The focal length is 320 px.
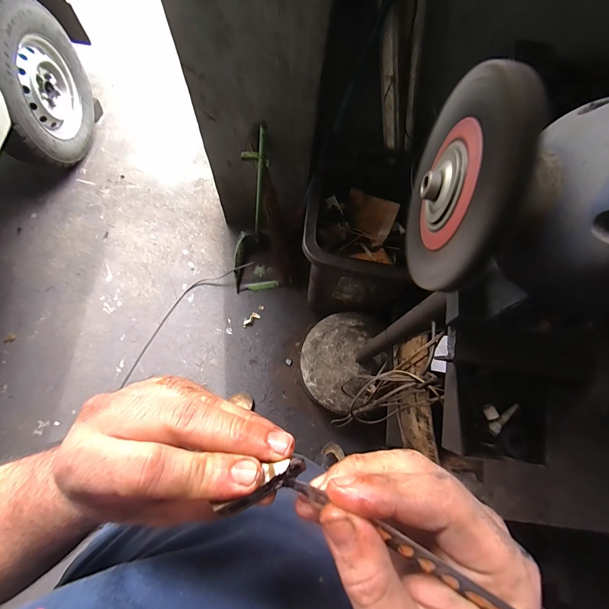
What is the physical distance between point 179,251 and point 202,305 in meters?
0.32

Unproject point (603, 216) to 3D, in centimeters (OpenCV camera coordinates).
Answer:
(17.4, -5.1, 18.6)

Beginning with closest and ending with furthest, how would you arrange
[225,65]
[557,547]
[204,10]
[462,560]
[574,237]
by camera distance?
[462,560]
[574,237]
[204,10]
[225,65]
[557,547]

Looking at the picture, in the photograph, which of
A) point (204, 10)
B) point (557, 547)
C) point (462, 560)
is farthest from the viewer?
point (557, 547)

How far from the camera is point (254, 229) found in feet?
4.75

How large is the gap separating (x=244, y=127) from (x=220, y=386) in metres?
0.99

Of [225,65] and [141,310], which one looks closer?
[225,65]

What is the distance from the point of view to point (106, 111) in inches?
82.63

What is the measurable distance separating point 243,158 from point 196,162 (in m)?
1.05

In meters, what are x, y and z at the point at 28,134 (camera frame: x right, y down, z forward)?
(-1.198, -0.734, 1.404)

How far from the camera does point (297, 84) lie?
0.86 meters

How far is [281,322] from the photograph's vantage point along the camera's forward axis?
1.46 metres

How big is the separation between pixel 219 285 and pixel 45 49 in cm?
134.8

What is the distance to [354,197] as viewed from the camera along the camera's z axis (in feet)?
3.89

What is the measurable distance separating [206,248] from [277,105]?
848 mm

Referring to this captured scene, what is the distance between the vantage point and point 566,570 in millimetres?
1220

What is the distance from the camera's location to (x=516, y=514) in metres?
0.55

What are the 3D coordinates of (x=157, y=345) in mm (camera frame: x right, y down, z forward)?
(-655, 182, 1435)

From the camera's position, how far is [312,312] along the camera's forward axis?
4.676ft

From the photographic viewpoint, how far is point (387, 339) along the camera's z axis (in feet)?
2.50

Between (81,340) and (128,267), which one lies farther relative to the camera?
(128,267)

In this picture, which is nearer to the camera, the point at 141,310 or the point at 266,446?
the point at 266,446

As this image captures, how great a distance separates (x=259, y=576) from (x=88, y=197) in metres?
2.08
